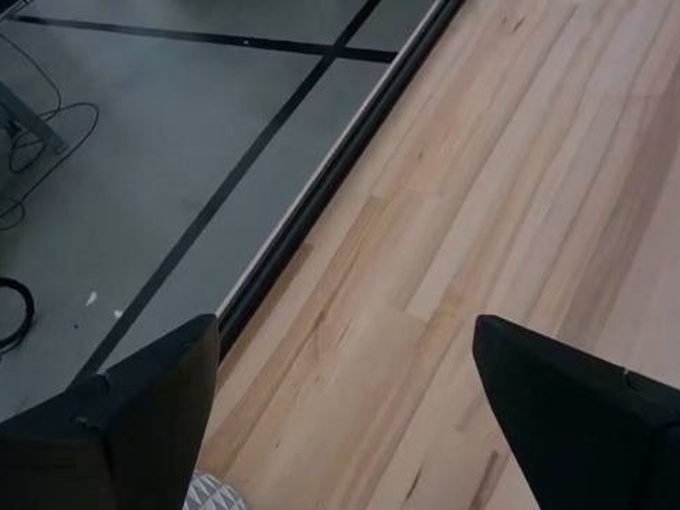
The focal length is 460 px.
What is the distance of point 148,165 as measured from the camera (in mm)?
2081

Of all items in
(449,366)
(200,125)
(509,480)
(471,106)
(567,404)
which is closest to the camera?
(567,404)

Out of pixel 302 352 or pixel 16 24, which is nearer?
pixel 302 352

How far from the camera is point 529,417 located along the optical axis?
8.8 cm

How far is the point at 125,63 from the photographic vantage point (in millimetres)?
2685

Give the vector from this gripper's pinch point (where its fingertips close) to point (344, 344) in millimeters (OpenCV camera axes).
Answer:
(2, 60, 298)

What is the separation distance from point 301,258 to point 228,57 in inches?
87.93

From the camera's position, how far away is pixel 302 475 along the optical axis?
358 millimetres

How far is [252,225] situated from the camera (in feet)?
5.55

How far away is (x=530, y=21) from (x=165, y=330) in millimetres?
1396

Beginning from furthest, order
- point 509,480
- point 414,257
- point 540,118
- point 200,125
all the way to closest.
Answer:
point 200,125
point 540,118
point 414,257
point 509,480

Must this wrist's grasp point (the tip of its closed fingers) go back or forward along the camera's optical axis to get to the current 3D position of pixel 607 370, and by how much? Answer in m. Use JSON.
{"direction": "back", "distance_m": 0.031}

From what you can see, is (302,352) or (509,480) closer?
(509,480)

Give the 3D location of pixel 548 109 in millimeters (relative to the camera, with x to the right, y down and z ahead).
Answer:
(212, -148, 483)

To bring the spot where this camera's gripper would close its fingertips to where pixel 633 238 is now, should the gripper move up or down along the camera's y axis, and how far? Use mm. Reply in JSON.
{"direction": "up", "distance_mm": 33}

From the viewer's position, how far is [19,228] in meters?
2.10

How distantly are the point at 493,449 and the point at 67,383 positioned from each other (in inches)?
64.69

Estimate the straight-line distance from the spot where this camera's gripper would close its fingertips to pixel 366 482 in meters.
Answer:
0.28

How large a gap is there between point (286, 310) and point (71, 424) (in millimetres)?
389

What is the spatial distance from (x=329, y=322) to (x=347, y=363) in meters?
0.04

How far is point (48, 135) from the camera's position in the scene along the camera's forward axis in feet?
7.62

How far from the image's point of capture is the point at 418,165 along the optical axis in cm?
49.4

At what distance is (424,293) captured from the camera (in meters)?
0.41

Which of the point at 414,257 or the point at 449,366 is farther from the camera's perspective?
the point at 414,257

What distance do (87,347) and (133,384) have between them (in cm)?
179.4

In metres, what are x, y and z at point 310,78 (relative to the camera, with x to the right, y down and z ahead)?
(-0.134, -0.795, 2.065)

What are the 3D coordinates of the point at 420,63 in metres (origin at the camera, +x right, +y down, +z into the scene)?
(0.098, -0.238, 0.577)
